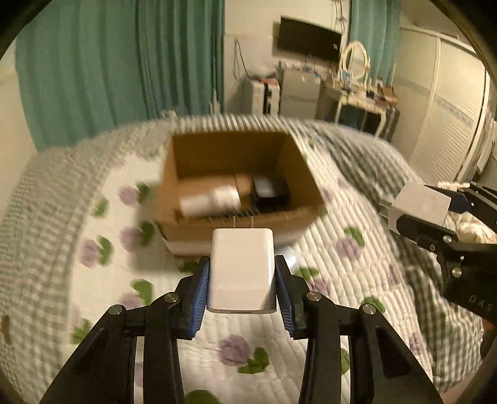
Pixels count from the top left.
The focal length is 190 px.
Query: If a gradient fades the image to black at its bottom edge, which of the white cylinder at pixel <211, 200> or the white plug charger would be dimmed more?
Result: the white plug charger
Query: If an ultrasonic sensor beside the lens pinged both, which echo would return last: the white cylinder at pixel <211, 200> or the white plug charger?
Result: the white cylinder
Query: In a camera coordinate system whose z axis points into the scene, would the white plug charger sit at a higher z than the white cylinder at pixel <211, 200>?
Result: no
